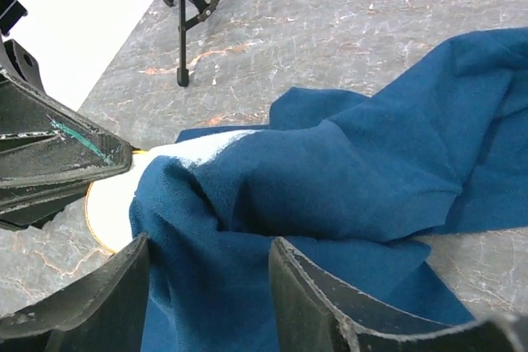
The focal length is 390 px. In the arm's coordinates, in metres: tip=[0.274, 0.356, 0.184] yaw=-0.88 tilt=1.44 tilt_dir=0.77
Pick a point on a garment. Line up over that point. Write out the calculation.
Garment: pixel (462, 153)
Going straight down, the gripper lands at: (208, 244)
Gap right in the image ≈ 0.109 m
Gap up in the image ≈ 0.097 m
Image right, in the arm's axes = (cos(yaw), sin(yaw)) = (cos(-0.88), sin(-0.88)) = (0.637, -0.771)
Image up, in the arm's axes = (-sin(yaw), cos(yaw)) = (0.771, 0.637)
Move = gap right * image right + gap up * image up = 0.109 * (0.637, -0.771) + 0.097 * (0.771, 0.637) = (0.144, -0.022) m
New position = tip + move = (0.274, 0.356) + (0.144, -0.022) = (0.418, 0.334) m
Distance to move = sqrt(0.144^2 + (-0.022)^2) = 0.146 m
Already lined up (within 0.02 m)? 0.146 >= 0.02, so no
